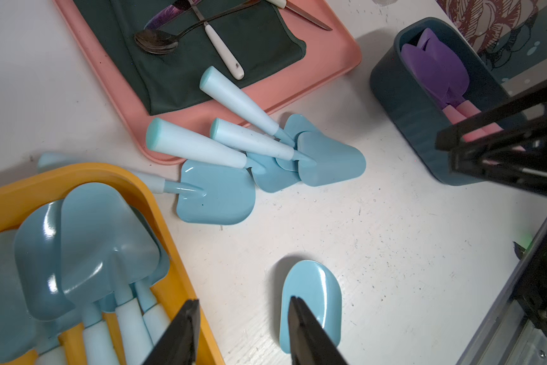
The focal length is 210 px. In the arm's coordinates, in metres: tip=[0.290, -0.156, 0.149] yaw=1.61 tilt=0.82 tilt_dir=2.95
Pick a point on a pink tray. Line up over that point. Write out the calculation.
Pink tray: at (329, 63)
Spot straight below the gripper: (212, 282)
Error right in the picture ≈ 0.176 m
Error up in the picture ≈ 0.305 m
Picture right, in the arm's axes = (cos(yaw), sin(yaw)) = (cos(1.61), sin(1.61)) = (-0.039, 0.999)
Picture up, in the arm's axes = (-sin(yaw), cos(yaw)) = (-0.999, -0.039)
Move = error right * picture right + error up * picture up = 0.176 * (-0.039, 0.999) + 0.305 * (-0.999, -0.039) = (-0.312, 0.164) m
Target = tip + move = (0.290, -0.156) + (-0.312, 0.164) = (-0.022, 0.008) m
Distance to move = sqrt((-0.312)^2 + 0.164^2) = 0.352 m
Lined up to begin with (within 0.02 m)? 0.352 >= 0.02, so no
